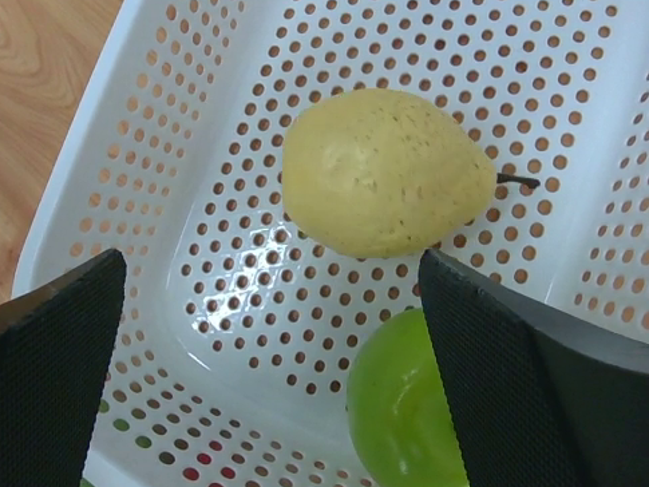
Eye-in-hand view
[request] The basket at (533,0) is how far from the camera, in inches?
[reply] 10.6 inches
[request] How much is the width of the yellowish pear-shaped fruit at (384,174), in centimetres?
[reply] 9.1 centimetres
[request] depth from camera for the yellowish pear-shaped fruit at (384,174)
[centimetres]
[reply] 20.5 centimetres
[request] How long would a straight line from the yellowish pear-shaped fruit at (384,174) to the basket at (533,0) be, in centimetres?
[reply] 14.5 centimetres
